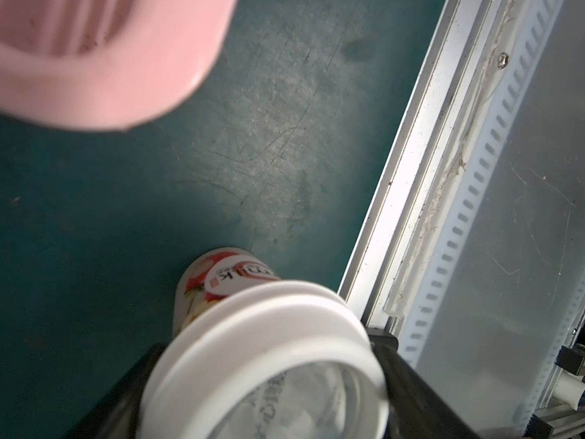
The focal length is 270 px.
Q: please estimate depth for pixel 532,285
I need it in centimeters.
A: 32.2 centimeters
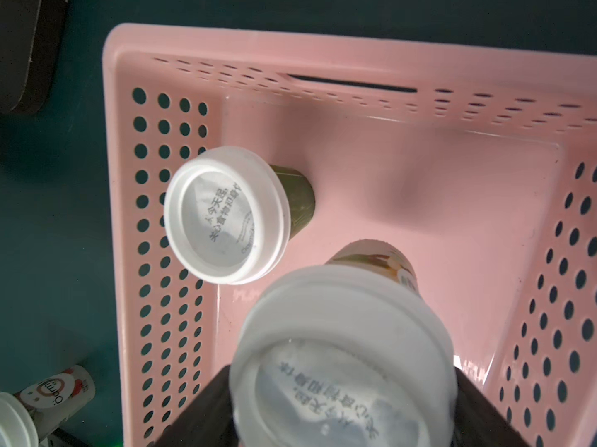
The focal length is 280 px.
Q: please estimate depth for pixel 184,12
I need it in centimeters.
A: 24.4 centimeters
